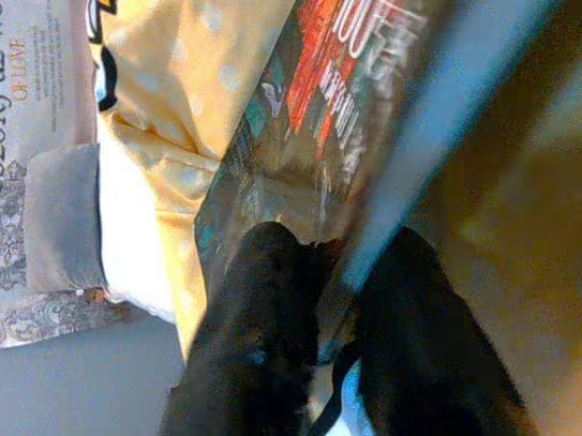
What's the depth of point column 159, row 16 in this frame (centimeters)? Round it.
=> around 20 cm
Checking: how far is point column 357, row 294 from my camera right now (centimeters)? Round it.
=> around 7 cm
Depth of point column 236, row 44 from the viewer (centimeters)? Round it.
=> around 18 cm
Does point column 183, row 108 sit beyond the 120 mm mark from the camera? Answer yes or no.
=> yes
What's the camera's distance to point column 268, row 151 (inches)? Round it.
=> around 6 in
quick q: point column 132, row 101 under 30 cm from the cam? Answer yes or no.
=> yes
